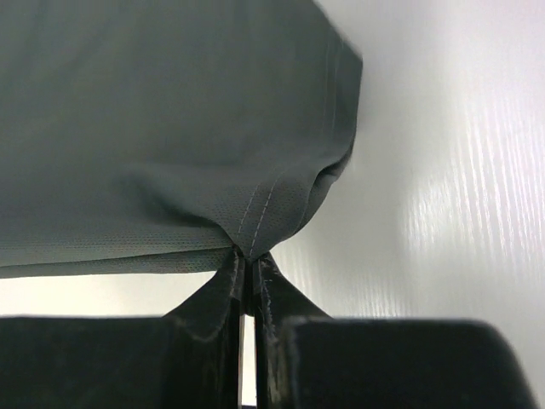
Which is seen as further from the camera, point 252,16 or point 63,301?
point 63,301

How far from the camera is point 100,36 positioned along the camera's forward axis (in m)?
0.257

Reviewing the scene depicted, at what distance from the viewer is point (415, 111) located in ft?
0.726

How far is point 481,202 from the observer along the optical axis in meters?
0.219

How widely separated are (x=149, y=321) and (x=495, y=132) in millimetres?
231

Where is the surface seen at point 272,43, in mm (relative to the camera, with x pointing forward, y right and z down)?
(233, 0, -101)

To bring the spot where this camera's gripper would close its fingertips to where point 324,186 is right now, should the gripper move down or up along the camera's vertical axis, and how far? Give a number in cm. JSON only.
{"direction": "up", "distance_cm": 3.0}

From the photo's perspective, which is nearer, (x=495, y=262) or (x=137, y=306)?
(x=495, y=262)

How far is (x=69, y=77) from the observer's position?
263 millimetres

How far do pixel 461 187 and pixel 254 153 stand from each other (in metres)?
0.124

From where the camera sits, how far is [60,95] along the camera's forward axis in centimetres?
26.4

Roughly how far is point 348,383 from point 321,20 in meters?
0.237

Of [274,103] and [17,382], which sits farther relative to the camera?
[274,103]

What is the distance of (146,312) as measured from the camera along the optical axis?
288 millimetres

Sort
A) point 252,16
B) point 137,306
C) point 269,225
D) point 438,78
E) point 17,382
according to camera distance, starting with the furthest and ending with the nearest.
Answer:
1. point 137,306
2. point 252,16
3. point 438,78
4. point 269,225
5. point 17,382

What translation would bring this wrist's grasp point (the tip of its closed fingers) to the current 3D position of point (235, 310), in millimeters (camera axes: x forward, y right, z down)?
(-65, 1, 4)

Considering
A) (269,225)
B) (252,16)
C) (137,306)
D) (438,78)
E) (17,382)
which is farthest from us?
(137,306)

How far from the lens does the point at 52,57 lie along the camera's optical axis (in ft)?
0.879

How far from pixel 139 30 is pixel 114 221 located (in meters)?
0.138

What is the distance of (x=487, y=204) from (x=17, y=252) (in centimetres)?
28.1

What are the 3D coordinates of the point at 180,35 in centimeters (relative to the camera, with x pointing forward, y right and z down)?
(24.4, -6.2, -11.4)

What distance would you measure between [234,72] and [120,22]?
3.71 inches

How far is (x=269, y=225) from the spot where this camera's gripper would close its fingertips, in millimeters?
14

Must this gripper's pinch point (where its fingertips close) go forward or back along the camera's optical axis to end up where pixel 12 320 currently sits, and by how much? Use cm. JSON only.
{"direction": "back", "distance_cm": 11.6}

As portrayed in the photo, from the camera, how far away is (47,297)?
0.316 metres

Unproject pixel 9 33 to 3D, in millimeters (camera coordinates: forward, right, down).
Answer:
(278, -208, -135)

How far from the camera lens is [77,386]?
29 mm
